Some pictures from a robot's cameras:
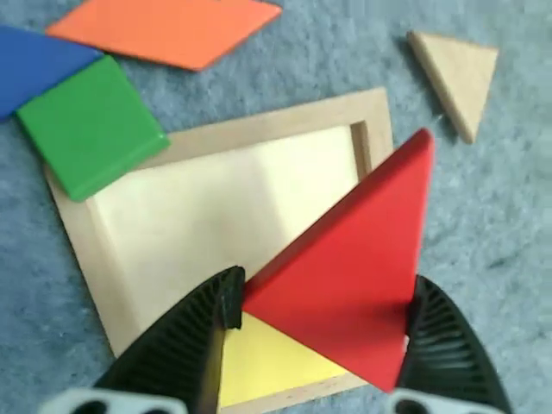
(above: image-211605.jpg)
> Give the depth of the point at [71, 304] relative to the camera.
15.1 centimeters
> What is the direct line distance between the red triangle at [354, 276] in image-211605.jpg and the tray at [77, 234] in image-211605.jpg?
9.8 centimeters
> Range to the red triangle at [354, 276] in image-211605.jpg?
10.2 centimeters
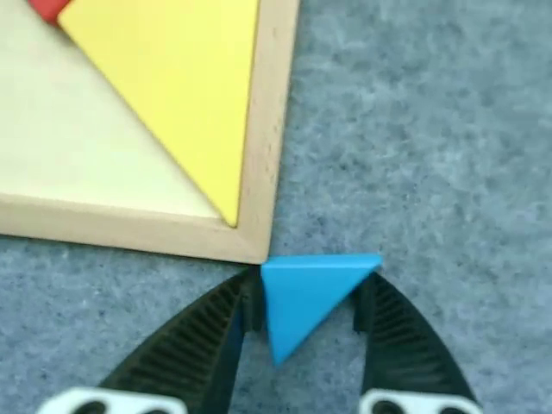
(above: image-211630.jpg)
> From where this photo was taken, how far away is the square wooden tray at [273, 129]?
9.7 centimeters
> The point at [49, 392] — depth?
14.0 centimeters
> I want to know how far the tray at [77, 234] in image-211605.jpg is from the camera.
13.6 centimeters
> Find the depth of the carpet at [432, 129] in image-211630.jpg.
10.3 centimeters
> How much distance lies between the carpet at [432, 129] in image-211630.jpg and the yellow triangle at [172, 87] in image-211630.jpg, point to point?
6.7 centimeters
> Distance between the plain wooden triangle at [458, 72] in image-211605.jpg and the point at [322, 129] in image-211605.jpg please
5.4 centimeters
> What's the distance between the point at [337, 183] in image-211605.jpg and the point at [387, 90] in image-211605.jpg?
4.0 centimeters
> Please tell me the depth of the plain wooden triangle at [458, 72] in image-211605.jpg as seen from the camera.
14.1 centimeters
